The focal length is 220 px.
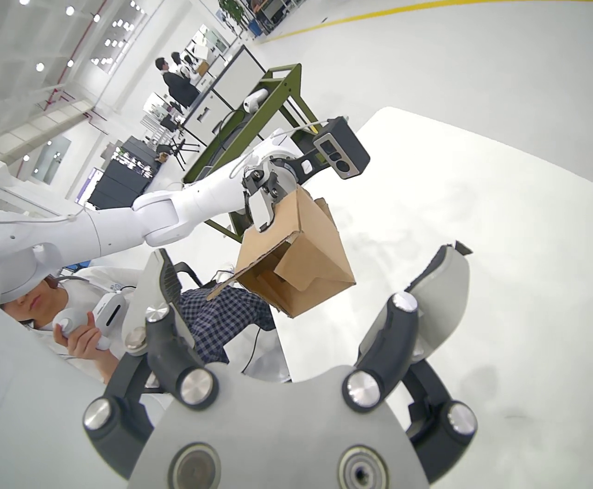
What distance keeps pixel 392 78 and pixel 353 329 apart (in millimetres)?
1904

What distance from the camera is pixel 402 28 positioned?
1734 mm

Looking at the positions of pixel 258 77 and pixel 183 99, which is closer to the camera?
pixel 258 77

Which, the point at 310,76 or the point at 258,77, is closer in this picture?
the point at 258,77

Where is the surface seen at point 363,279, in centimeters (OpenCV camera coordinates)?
(15.7, 8.7, 44.8)

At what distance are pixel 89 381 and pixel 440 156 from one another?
72.0cm

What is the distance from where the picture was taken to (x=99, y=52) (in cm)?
447.5

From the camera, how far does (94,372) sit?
0.62 meters

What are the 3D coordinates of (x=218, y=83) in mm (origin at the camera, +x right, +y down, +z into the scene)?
(-459, -1037, 1453)

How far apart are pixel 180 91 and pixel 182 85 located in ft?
0.30

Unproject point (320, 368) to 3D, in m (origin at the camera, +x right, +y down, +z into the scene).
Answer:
(0.068, 0.261, 0.431)

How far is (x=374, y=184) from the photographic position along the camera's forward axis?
20.84 inches

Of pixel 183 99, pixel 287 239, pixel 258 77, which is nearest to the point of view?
pixel 287 239

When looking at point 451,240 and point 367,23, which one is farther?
point 367,23

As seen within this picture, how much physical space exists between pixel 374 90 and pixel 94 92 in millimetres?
6442

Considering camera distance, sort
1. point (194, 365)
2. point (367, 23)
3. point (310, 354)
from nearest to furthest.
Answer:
point (194, 365)
point (310, 354)
point (367, 23)

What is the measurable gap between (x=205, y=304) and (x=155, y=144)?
5.42m

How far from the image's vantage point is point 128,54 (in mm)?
4633

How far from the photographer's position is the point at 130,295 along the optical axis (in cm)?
76.7

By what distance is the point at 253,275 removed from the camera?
0.22 meters

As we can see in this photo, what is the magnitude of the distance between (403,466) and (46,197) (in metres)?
6.18

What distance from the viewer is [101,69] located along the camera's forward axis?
464.2 cm

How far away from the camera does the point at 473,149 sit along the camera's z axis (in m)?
0.39
